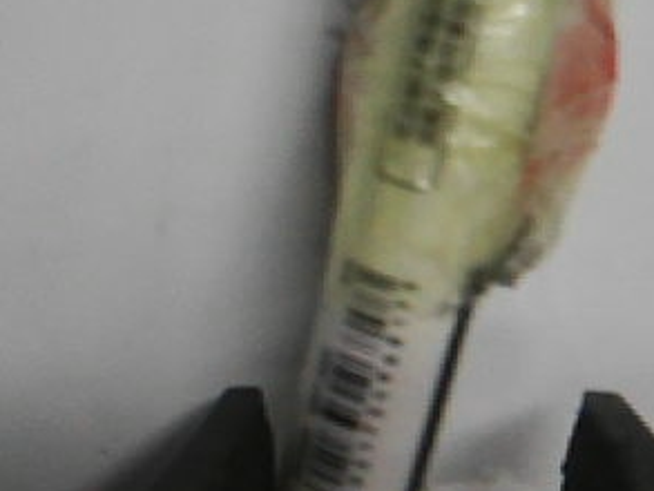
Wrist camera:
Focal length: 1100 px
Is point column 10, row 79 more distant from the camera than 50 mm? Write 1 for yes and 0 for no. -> 1
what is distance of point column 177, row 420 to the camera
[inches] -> about 5.0 in
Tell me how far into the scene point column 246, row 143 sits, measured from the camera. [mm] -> about 114 mm
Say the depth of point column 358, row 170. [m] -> about 0.098 m
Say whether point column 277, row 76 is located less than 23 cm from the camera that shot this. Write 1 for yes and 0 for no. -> 1
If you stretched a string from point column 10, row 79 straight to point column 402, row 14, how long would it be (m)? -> about 0.039 m
